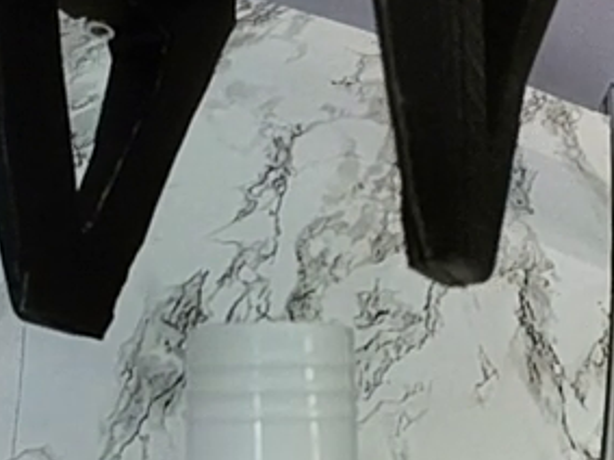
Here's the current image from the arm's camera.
### Camera-to-spot at pixel x=398, y=289 range? In centimeters, please.
around 37.4 cm

### For this image, determine the depth of the spot at pixel x=66, y=372. In centimeters, please.
around 30.4 cm

### which is nearer, the spot at pixel x=48, y=64 or the spot at pixel x=376, y=202
the spot at pixel x=48, y=64

### How far would I have to move to get from the spot at pixel x=48, y=64 to the spot at pixel x=66, y=372 in a straight line? In centimeters, please.
around 23.1 cm

